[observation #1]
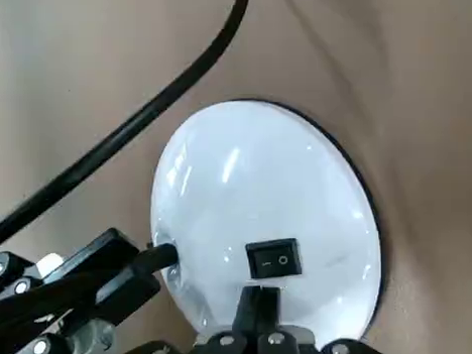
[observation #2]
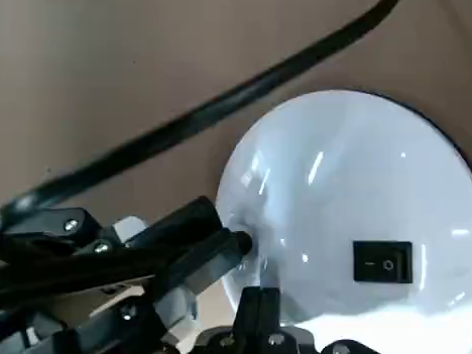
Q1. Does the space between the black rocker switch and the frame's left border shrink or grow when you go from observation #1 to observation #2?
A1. grow

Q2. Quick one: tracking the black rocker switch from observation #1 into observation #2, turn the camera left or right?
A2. right

